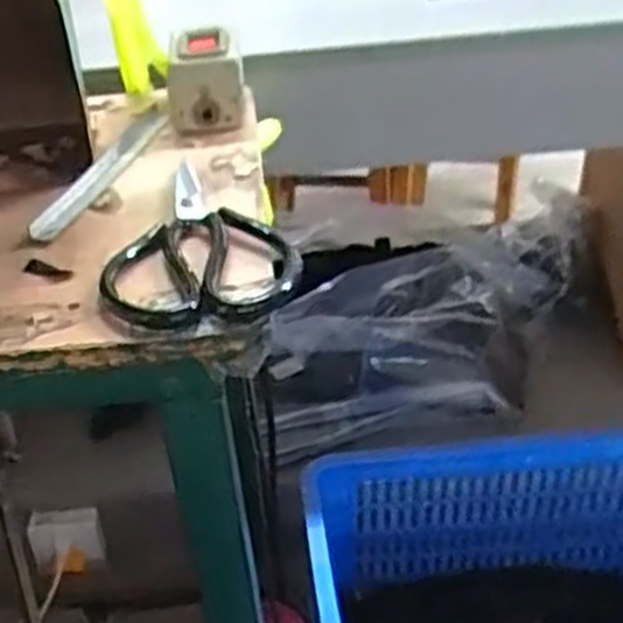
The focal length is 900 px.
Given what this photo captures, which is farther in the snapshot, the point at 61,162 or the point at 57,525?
the point at 57,525

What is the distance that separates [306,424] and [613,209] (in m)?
0.56

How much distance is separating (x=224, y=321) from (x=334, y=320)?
643mm

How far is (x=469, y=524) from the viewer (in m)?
1.07

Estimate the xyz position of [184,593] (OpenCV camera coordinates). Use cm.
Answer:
(-16.2, 36.2, 113.3)

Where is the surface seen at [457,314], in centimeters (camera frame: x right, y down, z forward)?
(17.8, 0.5, 115.2)

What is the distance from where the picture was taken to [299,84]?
2.663 ft

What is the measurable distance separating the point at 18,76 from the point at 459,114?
1.499 ft

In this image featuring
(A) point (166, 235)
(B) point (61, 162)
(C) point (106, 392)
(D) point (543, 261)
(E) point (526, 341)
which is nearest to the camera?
(C) point (106, 392)

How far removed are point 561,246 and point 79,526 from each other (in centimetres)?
82.4

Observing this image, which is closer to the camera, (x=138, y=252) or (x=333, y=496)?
(x=138, y=252)

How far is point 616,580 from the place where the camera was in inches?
46.91

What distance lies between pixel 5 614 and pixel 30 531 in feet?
0.71

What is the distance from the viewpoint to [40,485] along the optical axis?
109.3 cm

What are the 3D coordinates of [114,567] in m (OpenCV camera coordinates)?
(-0.242, 0.316, 1.079)

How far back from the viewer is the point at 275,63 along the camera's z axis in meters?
0.80

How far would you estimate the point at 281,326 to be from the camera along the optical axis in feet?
3.53

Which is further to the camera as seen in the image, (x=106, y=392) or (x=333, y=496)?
(x=333, y=496)

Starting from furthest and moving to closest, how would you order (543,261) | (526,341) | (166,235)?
(543,261), (526,341), (166,235)

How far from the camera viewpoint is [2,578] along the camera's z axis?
106.2 cm

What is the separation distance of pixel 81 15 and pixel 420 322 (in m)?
0.52

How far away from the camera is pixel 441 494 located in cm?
104.2

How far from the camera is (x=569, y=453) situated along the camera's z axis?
40.94 inches
